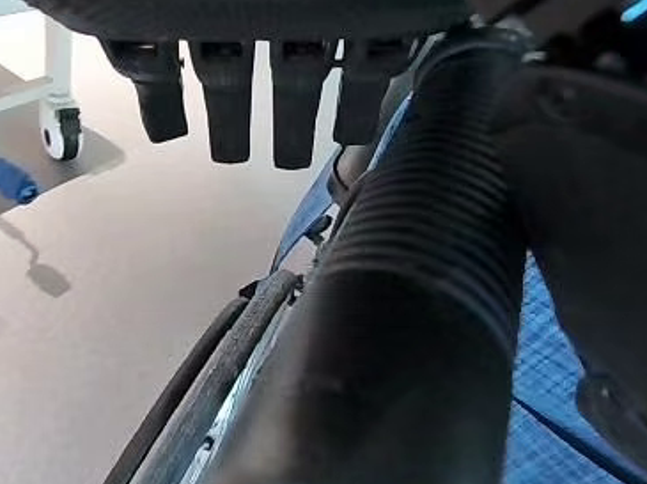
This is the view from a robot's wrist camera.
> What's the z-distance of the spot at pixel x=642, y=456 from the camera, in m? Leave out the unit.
0.080
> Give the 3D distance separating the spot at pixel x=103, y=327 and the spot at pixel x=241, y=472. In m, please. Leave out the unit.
0.677
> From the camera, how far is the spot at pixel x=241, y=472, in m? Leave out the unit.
0.061
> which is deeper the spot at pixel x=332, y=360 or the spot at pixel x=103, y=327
spot at pixel x=103, y=327
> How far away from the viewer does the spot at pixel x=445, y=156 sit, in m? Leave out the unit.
0.079
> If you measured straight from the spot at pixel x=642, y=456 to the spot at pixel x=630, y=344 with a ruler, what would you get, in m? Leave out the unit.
0.020
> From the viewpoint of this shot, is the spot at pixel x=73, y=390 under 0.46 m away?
nope
